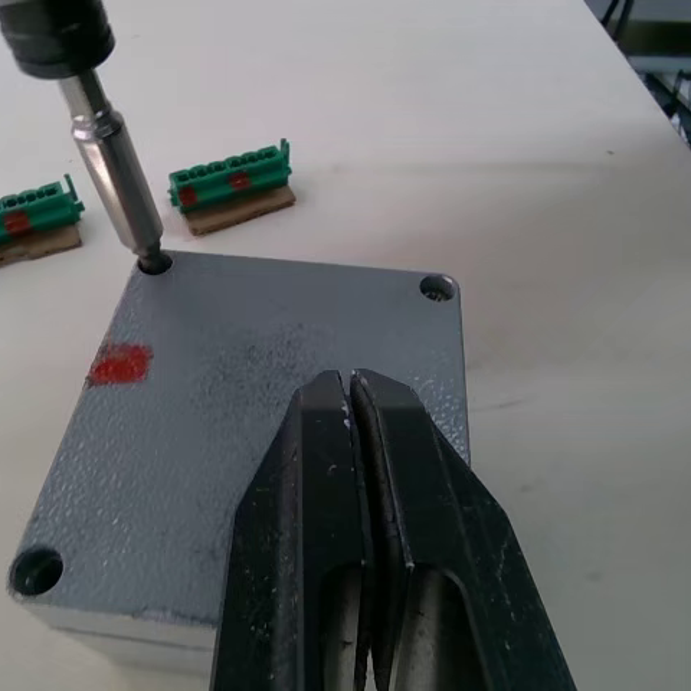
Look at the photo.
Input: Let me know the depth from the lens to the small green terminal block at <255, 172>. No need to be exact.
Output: 0.21 meters.
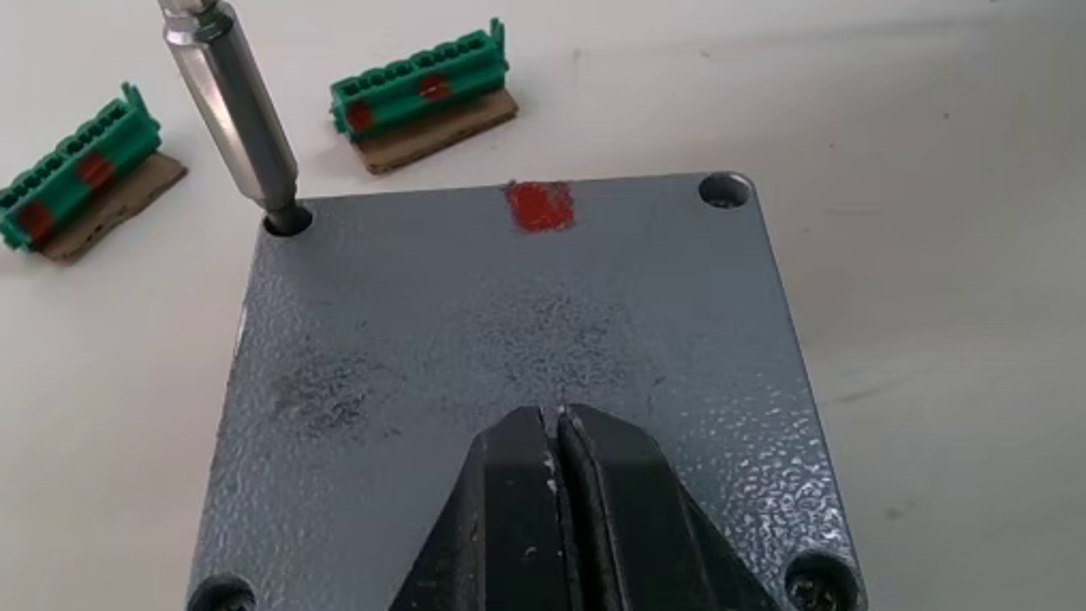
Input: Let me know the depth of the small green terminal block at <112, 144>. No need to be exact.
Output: 0.20 meters.
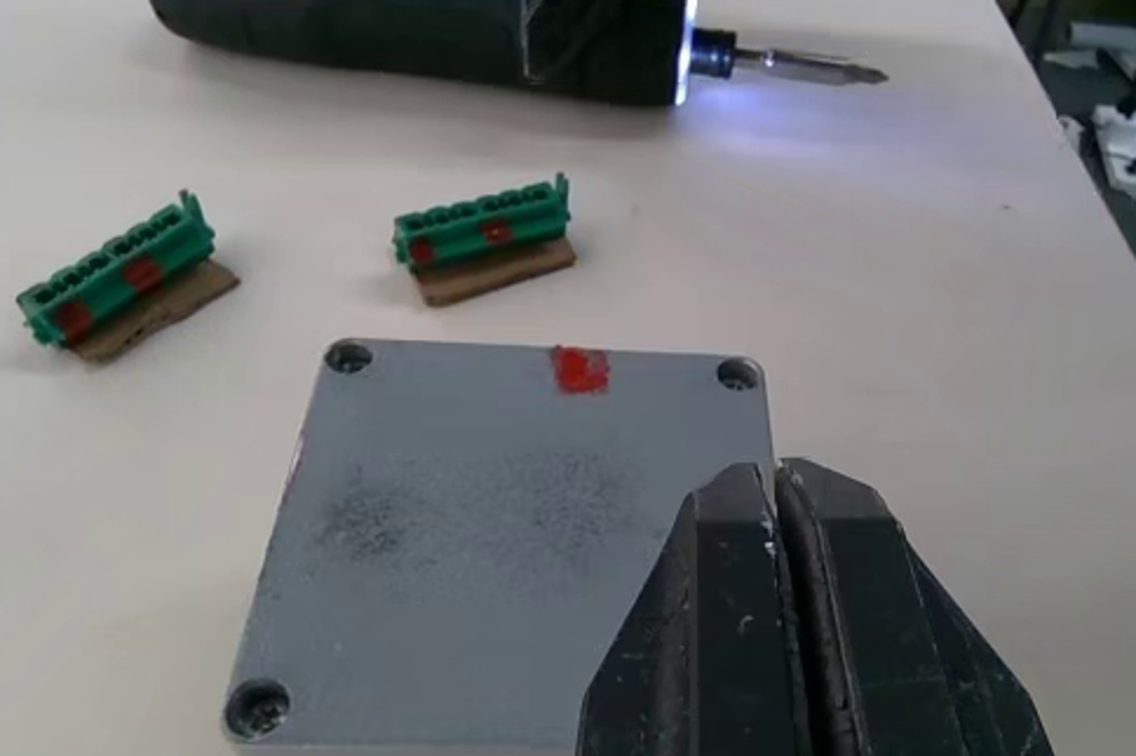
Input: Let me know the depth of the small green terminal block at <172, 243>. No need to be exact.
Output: 0.22 meters.
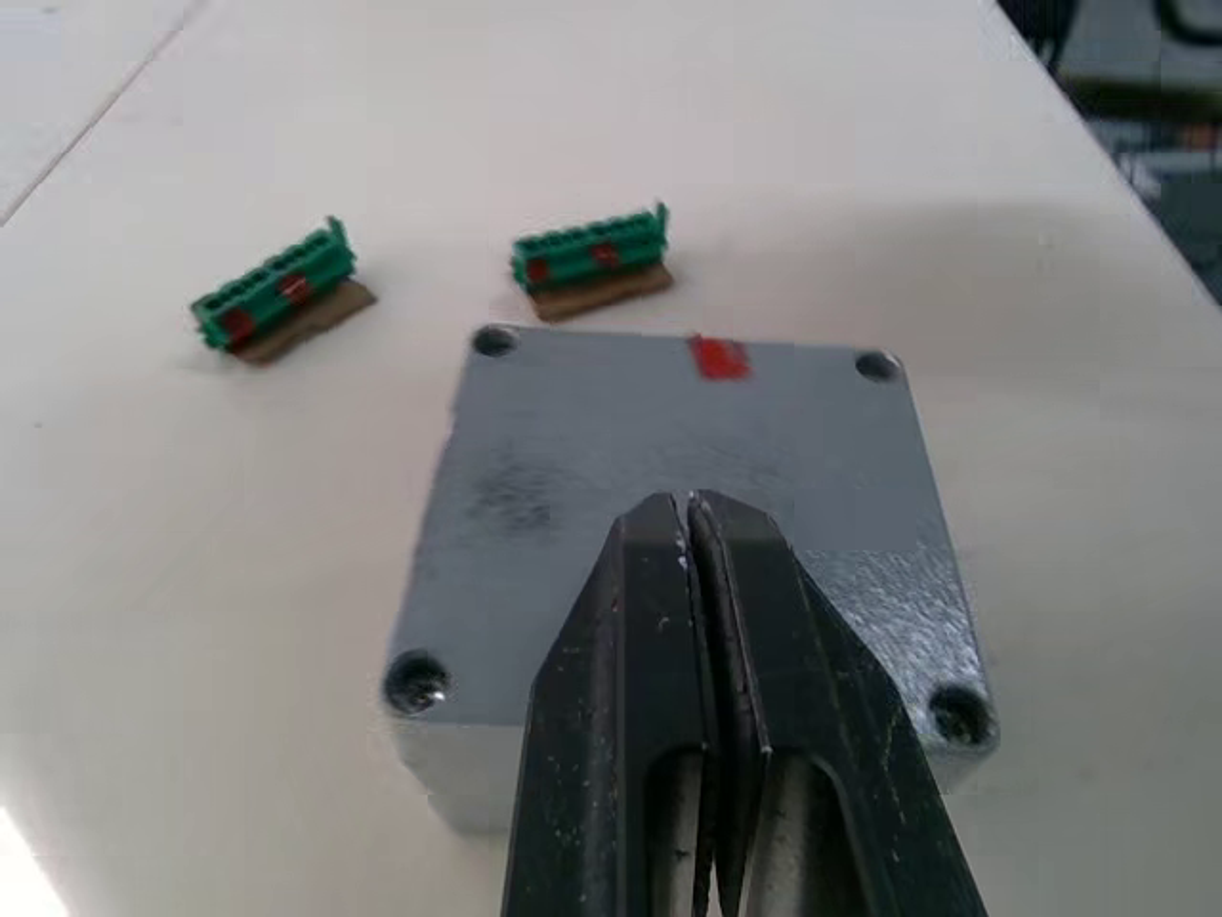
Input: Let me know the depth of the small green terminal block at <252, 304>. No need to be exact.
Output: 0.19 meters.
